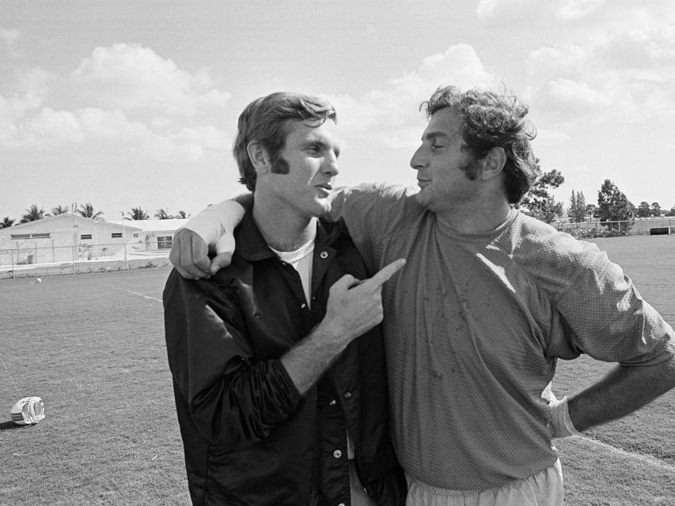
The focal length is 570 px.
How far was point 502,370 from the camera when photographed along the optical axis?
2198 millimetres

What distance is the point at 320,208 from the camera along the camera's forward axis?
2418 millimetres

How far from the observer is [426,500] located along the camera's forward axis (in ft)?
7.73

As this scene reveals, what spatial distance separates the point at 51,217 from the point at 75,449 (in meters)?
64.4

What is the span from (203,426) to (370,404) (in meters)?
0.72

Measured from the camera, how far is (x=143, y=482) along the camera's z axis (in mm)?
4769

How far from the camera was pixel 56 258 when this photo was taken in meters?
55.0

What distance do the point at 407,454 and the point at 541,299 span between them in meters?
0.84

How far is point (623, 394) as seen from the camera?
7.62 ft

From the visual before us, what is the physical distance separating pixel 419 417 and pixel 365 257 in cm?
73

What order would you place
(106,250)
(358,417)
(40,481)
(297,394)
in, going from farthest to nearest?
(106,250) → (40,481) → (358,417) → (297,394)

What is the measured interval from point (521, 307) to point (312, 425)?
907 millimetres

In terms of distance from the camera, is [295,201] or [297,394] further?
[295,201]

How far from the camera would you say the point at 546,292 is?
7.18 feet

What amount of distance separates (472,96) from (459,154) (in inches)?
10.7

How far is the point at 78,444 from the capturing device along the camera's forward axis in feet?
18.9

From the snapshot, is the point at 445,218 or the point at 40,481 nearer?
the point at 445,218

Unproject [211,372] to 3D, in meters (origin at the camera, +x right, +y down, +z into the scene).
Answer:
(-0.42, 0.40, 1.93)

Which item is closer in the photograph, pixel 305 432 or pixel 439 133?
pixel 305 432

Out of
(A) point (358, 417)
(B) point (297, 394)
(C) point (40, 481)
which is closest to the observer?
(B) point (297, 394)

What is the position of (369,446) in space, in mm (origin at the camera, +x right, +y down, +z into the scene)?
(127, 773, 2295)

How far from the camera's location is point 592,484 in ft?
14.0

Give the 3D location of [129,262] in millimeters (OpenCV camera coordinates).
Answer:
(-16002, 697, 44177)
